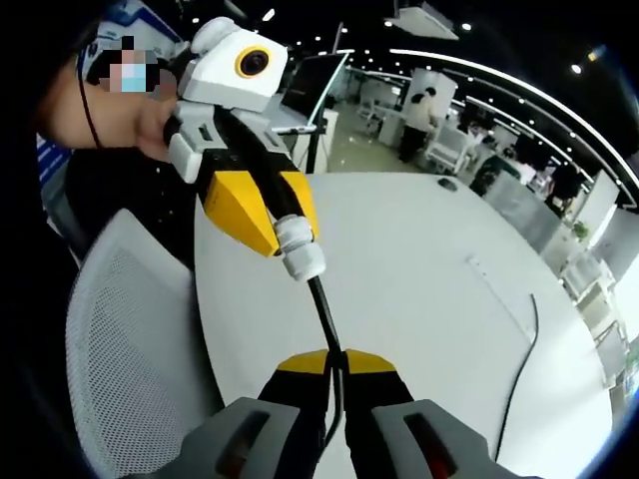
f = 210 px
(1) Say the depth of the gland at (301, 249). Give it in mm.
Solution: 97 mm.
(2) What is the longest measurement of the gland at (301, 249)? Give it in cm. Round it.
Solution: 3 cm.
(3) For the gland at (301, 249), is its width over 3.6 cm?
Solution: No.
